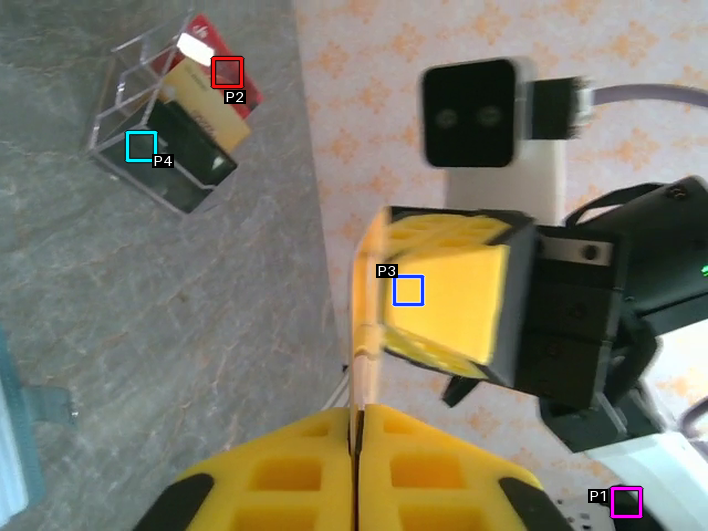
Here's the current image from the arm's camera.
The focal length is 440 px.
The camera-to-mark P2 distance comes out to 13.8 inches.
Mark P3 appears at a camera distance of 4.5 inches.
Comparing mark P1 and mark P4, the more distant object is mark P1.
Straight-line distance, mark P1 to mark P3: 16.5 inches.
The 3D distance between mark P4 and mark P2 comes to 4.1 inches.
